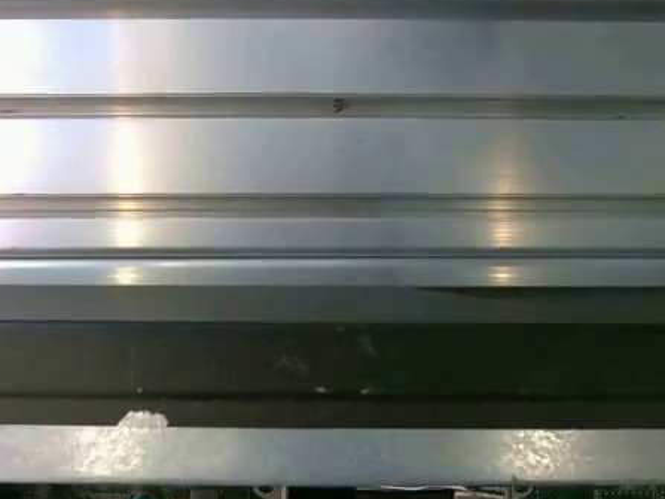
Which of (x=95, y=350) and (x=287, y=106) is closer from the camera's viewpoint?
(x=95, y=350)

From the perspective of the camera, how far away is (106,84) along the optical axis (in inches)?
9.25

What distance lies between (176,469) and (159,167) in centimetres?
19.1

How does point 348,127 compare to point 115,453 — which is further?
point 348,127

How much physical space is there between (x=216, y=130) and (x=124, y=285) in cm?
7.3

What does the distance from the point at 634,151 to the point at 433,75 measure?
3.53 inches

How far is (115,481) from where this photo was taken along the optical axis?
0.207 ft

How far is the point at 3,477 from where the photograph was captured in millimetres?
62

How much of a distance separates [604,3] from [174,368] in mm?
258

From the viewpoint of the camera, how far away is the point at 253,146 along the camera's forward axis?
0.242 meters

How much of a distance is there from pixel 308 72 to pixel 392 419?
201mm

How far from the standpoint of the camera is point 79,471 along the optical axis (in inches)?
2.47

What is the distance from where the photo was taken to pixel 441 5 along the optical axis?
0.250m

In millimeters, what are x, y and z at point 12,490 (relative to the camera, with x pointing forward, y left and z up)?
(202, 117, -88)

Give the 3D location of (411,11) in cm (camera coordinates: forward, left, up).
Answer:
(24.9, -3.2, 9.7)

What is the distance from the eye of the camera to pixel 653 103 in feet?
0.847

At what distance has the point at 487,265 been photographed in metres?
0.251

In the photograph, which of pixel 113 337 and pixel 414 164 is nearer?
pixel 113 337

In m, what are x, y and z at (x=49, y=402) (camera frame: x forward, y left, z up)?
(0.062, 0.031, -0.017)

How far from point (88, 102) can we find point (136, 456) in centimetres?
20.5

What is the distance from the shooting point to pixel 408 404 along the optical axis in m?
0.066
